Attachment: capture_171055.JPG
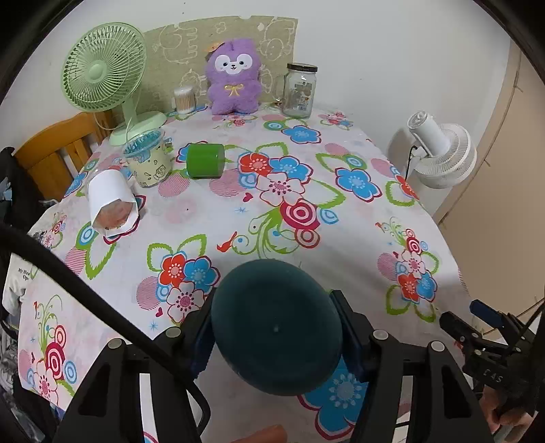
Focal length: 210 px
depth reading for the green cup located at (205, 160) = 0.27 meters
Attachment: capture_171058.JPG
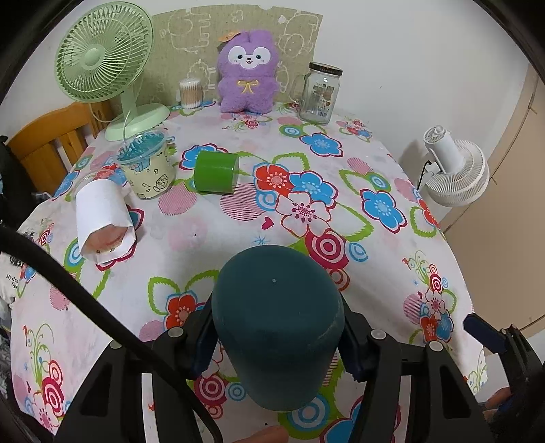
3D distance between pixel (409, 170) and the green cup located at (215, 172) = 0.87 meters
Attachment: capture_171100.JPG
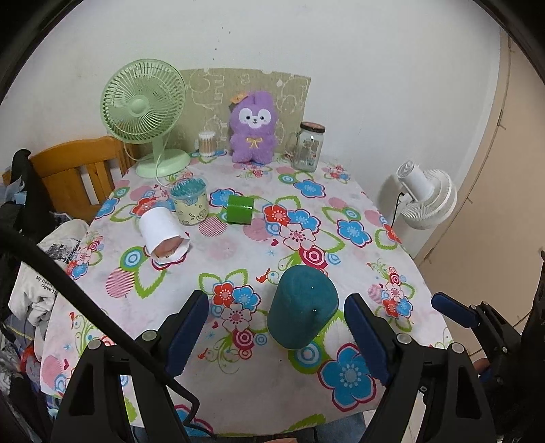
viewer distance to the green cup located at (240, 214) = 0.37 meters
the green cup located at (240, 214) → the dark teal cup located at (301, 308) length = 0.24 meters
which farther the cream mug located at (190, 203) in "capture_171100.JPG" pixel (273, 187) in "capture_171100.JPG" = pixel (273, 187) in "capture_171100.JPG"
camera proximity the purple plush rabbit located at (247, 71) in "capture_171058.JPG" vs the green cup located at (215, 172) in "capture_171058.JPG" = the green cup
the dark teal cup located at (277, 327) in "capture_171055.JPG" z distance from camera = 0.08 meters
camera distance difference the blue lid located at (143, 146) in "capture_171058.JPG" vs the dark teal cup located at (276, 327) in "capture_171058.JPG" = 0.16 meters
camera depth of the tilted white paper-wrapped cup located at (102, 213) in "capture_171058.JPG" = 0.15 meters
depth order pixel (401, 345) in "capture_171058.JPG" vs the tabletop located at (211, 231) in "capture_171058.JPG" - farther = the tabletop located at (211, 231) in "capture_171058.JPG"
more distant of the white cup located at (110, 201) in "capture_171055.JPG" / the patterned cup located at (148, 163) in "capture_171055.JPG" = the patterned cup
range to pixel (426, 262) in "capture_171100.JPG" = 1.18 meters
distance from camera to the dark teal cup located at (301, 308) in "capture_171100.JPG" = 0.18 meters
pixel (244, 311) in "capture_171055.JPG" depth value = 0.08 meters
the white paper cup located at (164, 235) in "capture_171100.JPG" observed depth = 0.27 meters
